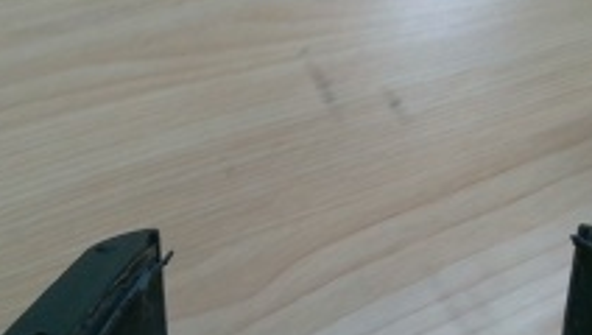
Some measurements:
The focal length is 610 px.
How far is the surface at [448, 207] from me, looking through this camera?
Maybe 18.8 cm.
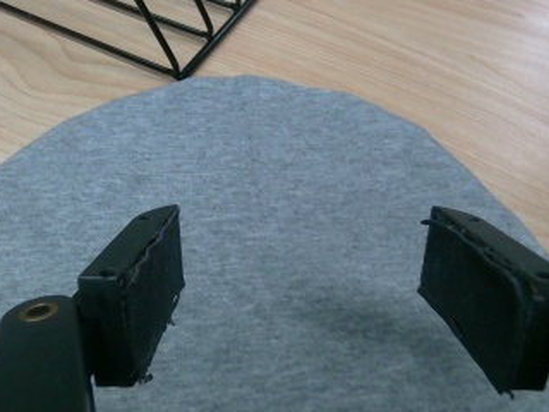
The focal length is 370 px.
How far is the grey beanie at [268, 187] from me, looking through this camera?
Maybe 15.6 cm.
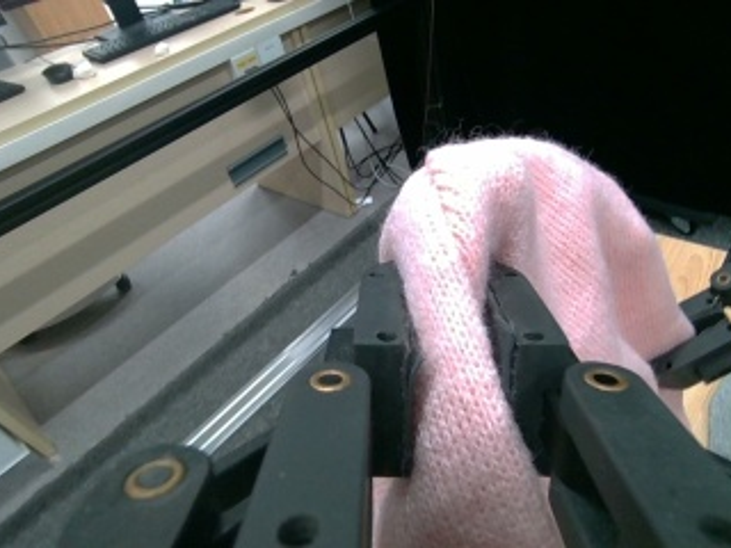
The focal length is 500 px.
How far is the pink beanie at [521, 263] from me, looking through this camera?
Maybe 11.6 cm.
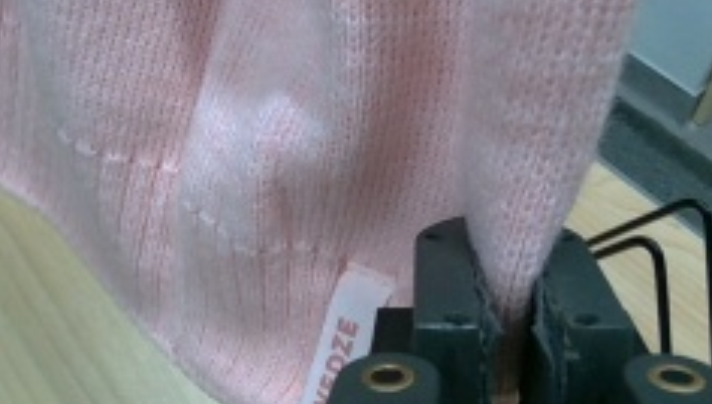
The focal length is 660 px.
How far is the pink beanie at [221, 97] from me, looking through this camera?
Maybe 13.8 cm.
